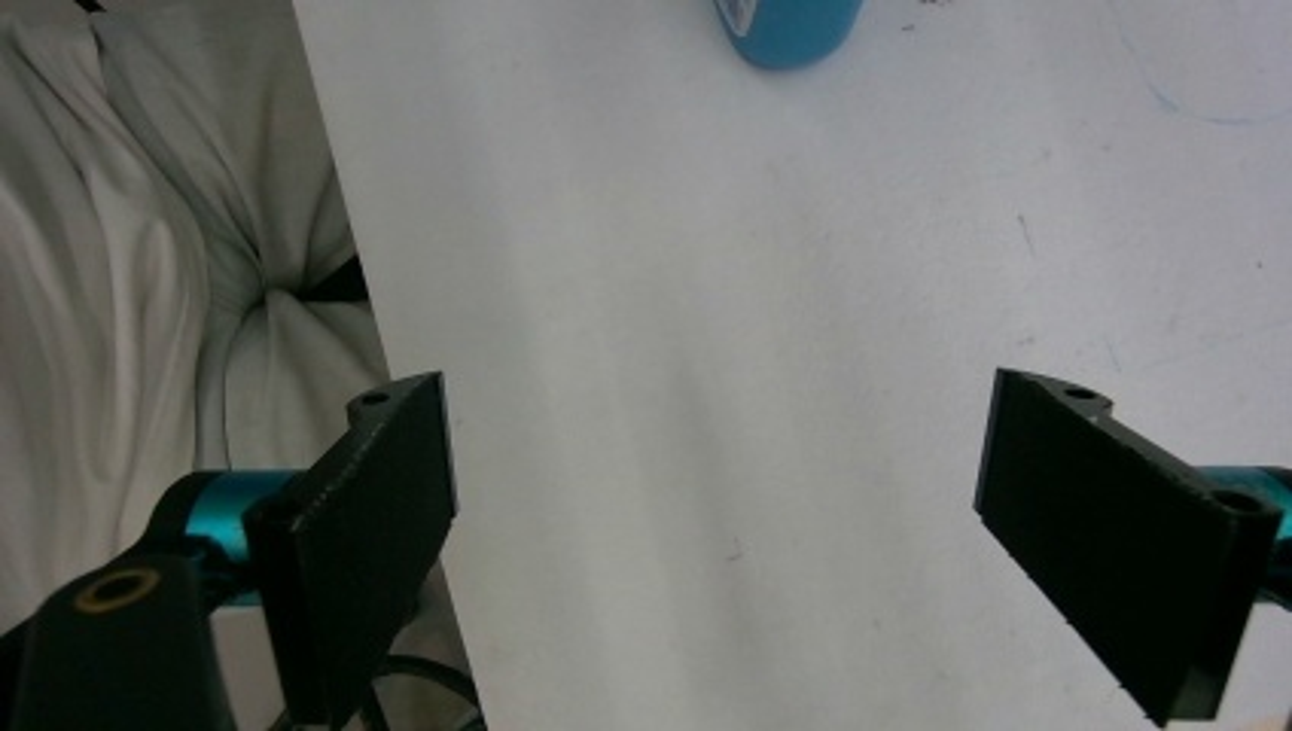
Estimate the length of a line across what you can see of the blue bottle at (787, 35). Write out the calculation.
Physical size ≈ 4.1 cm
Edges: (729, 35), (845, 35)
Size in the image = 845 − 729 = 116 px
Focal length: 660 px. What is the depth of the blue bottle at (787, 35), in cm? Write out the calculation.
Distance = focal length × physical size / size in the image = 660 × 4.1 / 116 = 23.3 cm
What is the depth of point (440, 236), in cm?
25.0
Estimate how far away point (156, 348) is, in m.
0.332
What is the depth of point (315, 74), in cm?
25.9
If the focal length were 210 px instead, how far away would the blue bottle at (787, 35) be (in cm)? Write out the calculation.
Distance = focal length × physical size / size in the image = 210 × 4.1 / 116 = 7.4 cm
